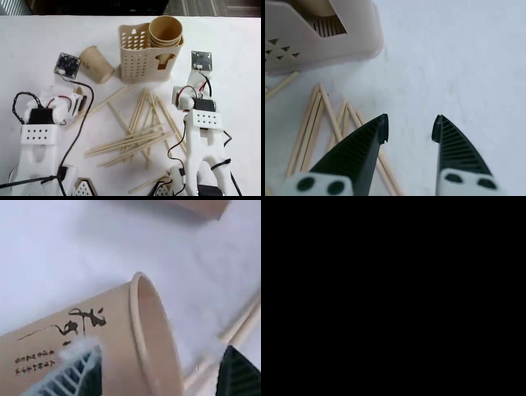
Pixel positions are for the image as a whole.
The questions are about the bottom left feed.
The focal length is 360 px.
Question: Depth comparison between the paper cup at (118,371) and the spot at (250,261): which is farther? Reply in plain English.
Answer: The spot at (250,261), I'd say.

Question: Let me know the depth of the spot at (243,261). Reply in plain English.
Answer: Maybe 8.7 inches.

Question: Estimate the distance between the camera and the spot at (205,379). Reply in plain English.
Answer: 8.2 inches from the camera.

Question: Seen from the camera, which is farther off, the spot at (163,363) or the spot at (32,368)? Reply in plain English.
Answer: The spot at (163,363), by depth.

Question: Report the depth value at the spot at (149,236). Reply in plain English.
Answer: Approximately 9.3 inches.

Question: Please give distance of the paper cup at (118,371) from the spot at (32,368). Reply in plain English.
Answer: They're about 1.8 inches apart.

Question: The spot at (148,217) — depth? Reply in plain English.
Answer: Looks like 9.4 inches.

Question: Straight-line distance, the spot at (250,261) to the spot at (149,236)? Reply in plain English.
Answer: Somewhere around 2.6 inches.

